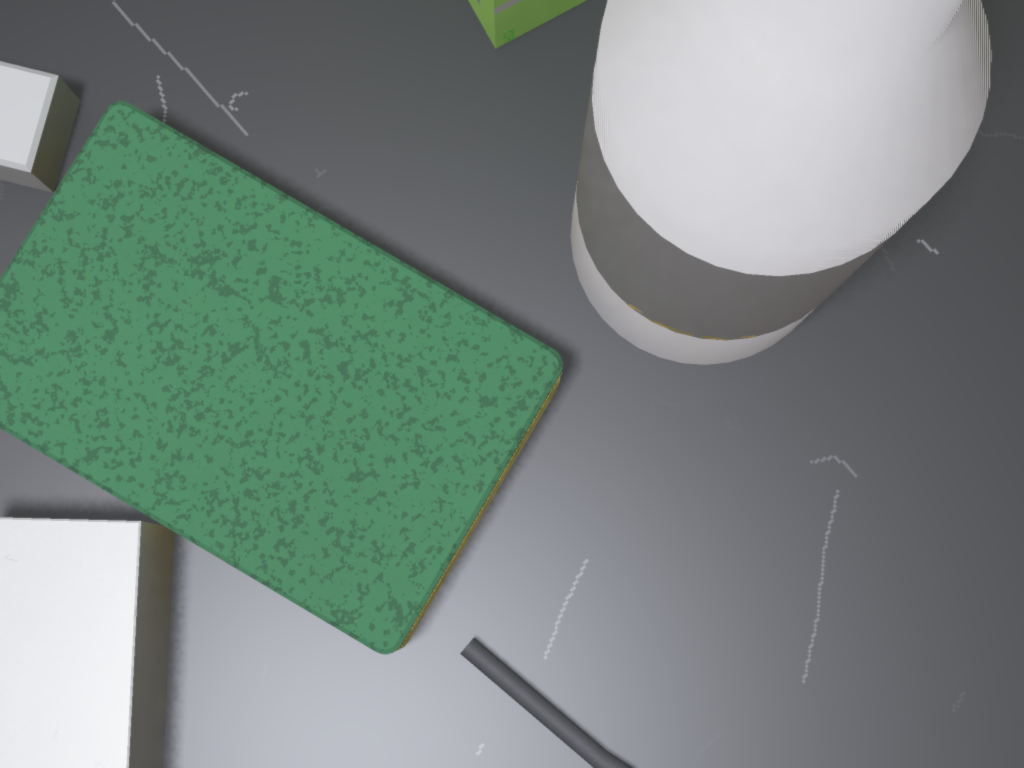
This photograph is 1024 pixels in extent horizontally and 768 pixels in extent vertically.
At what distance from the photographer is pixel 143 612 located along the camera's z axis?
37.4 cm

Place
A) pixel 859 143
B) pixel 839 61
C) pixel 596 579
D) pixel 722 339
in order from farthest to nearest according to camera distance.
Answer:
1. pixel 596 579
2. pixel 722 339
3. pixel 859 143
4. pixel 839 61

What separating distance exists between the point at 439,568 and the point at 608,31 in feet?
0.454

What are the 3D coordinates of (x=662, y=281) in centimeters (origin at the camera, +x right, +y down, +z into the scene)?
(2.7, -1.9, 32.9)

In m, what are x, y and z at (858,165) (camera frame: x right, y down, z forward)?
(0.049, -0.031, 0.254)

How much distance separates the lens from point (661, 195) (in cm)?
27.5

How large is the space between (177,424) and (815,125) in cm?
17.8

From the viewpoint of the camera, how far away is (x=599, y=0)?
0.420 meters

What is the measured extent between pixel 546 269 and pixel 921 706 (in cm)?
12.9

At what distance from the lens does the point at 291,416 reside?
378 millimetres

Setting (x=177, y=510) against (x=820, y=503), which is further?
(x=820, y=503)

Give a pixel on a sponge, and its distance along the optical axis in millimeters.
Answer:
(261, 377), 378 millimeters

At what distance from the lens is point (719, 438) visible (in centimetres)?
40.8

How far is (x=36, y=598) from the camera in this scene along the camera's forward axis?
0.367 metres

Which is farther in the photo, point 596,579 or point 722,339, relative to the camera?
point 596,579

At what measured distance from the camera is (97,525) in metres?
0.368

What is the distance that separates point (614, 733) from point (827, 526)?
0.066m

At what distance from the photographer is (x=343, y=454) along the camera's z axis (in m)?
0.377
